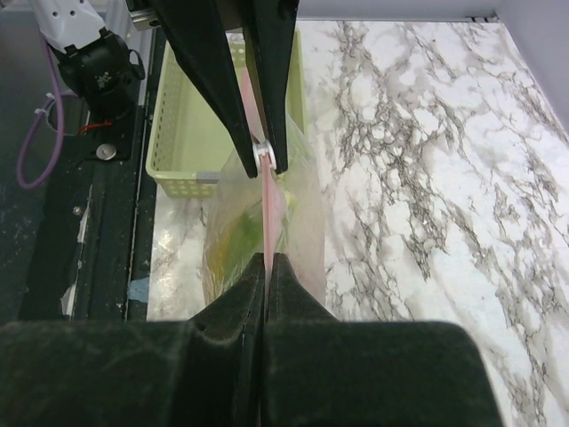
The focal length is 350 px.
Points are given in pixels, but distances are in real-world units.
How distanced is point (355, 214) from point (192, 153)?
26.8 cm

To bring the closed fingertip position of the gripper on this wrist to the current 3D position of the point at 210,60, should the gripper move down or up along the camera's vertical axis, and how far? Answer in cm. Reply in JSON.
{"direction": "up", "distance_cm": 8.0}

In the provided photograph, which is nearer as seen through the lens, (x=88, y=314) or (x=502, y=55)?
(x=88, y=314)

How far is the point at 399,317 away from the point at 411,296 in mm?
34

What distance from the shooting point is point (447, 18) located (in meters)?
0.774

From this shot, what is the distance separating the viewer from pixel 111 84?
500 mm

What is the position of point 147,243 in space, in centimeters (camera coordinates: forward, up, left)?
(48.8, -3.9, 19.6)

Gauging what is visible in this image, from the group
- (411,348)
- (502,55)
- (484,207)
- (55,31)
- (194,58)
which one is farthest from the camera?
(502,55)

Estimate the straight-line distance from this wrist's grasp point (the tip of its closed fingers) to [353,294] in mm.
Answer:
348

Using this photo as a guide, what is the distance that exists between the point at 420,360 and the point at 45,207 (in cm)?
58.4

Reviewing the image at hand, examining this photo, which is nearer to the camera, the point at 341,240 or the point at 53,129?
the point at 341,240

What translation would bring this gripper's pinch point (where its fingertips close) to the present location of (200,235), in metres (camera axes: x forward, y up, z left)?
(0.344, -0.008, 0.116)

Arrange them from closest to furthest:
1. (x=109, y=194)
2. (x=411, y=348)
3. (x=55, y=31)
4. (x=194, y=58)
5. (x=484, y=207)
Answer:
1. (x=411, y=348)
2. (x=194, y=58)
3. (x=55, y=31)
4. (x=109, y=194)
5. (x=484, y=207)

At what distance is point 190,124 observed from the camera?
56.7cm

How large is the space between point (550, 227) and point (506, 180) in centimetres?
9.7

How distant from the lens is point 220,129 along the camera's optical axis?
0.568 m

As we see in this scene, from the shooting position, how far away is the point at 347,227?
0.515m

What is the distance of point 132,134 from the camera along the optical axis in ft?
1.819

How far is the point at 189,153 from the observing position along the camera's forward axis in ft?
1.784

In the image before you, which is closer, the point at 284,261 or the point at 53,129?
the point at 284,261

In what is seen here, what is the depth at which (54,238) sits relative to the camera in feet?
1.558

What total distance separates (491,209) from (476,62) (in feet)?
1.097

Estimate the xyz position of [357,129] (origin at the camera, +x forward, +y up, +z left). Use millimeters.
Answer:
(596, 147, -121)

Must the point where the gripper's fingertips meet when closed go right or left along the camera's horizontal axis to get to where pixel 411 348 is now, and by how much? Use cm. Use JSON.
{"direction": "right", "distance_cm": 1.8}

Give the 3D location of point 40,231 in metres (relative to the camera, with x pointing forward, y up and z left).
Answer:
(0.478, -0.022, 0.341)

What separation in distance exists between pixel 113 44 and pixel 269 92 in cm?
41.4

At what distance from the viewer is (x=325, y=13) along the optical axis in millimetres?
753
